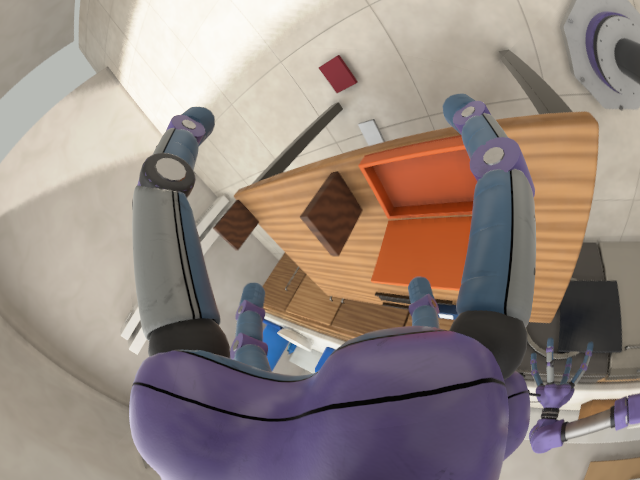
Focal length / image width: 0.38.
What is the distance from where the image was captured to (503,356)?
1.57 inches

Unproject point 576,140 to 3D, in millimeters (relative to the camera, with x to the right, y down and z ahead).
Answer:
(375, -146, 192)

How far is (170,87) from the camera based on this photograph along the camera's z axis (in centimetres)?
158.8

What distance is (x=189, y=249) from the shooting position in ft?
0.21

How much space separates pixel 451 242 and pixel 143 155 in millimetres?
2994

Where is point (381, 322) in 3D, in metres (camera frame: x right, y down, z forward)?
(0.404, 0.542, 1.507)

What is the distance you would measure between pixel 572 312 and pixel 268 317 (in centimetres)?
245.0

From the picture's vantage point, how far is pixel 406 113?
1055 millimetres

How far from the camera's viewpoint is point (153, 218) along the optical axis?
0.06m

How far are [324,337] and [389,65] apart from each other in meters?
1.82

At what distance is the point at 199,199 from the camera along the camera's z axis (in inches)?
105.72

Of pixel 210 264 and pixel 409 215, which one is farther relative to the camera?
pixel 210 264

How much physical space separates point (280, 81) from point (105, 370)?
327.1 cm

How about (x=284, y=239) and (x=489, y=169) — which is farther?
(x=284, y=239)

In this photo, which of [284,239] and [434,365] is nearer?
[434,365]

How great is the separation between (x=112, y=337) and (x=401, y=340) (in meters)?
3.10

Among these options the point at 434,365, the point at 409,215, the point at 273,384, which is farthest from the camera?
the point at 409,215

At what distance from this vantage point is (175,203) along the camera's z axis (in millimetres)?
68

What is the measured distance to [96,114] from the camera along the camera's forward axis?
5.381 ft

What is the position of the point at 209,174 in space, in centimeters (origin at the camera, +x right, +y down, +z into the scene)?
(-124.9, -74.0, 250.0)

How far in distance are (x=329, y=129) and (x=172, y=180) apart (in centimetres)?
144.8

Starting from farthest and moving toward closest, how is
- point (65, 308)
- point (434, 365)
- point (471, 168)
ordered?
point (65, 308) > point (471, 168) > point (434, 365)

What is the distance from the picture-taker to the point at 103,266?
1.84m
